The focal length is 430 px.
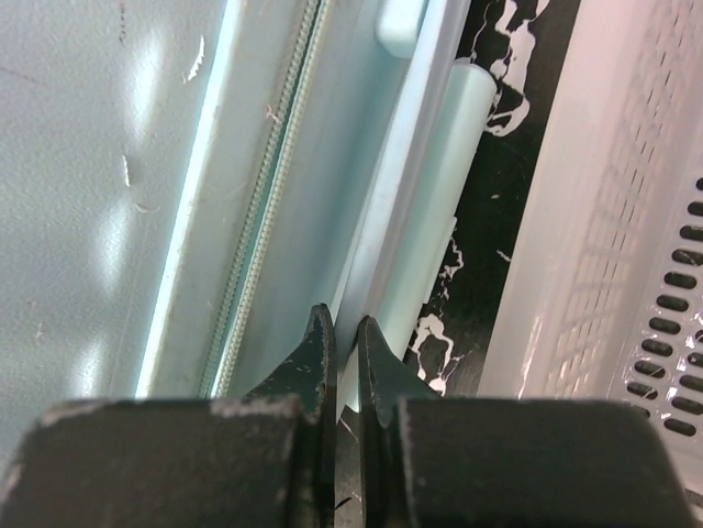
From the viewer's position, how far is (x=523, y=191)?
7.78 inches

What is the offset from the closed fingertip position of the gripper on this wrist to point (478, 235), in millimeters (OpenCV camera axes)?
(61, -35, 58)

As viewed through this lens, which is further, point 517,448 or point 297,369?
point 297,369

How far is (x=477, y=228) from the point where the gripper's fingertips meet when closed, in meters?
0.093

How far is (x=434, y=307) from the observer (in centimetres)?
21.9

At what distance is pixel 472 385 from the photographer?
21.2 centimetres

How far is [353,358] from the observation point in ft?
0.414

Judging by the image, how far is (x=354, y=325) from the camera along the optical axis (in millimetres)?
125

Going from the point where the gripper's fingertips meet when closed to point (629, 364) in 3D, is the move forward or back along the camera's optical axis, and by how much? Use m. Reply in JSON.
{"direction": "forward", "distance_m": 0.032}

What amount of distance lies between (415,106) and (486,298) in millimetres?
118

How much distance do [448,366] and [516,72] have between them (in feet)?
0.472

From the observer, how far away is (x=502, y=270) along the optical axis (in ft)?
0.667

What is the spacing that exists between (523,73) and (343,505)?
0.808ft

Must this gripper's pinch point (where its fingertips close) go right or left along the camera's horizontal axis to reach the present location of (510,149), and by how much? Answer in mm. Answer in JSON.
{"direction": "right", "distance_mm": 74}

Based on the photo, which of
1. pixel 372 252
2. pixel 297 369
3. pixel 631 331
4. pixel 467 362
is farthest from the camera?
pixel 467 362

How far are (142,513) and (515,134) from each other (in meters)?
0.206

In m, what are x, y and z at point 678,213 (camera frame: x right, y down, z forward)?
(0.129, -0.022, 0.171)

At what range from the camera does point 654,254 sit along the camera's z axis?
174 millimetres

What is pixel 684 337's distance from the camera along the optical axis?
0.563 ft

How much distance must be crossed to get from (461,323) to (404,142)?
120 millimetres

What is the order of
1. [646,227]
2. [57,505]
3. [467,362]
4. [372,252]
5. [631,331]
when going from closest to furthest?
[57,505] < [372,252] < [646,227] < [631,331] < [467,362]

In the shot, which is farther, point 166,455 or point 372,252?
point 372,252

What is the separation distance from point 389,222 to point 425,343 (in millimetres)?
115

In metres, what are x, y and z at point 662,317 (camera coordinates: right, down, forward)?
(0.126, 0.020, 0.175)

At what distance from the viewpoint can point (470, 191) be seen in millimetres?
208

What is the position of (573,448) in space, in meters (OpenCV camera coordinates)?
(0.016, 0.013, 0.031)

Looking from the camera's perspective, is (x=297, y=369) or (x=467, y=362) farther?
(x=467, y=362)
